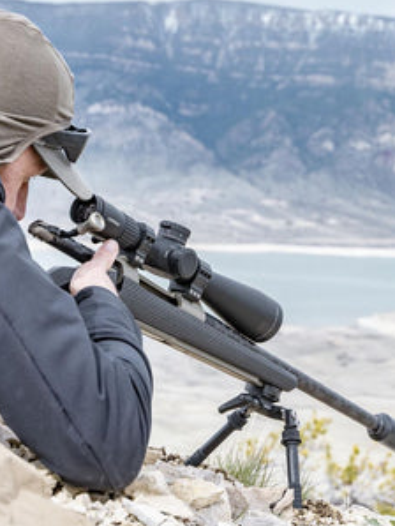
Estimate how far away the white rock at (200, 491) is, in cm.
226.0
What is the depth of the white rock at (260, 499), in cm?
287.3
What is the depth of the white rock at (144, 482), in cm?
211.7
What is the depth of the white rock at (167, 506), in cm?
206.2
